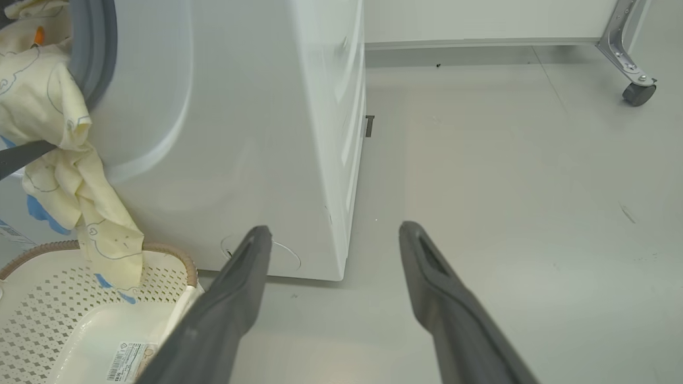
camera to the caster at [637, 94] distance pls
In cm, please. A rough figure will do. 71 cm
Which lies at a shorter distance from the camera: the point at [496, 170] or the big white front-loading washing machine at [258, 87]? The big white front-loading washing machine at [258, 87]
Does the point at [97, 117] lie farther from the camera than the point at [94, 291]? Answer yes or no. No
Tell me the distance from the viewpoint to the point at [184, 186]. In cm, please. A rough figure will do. 34 cm
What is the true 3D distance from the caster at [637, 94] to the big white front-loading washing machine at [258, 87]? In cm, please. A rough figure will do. 87 cm
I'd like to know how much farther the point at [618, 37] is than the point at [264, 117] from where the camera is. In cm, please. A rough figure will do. 51 cm
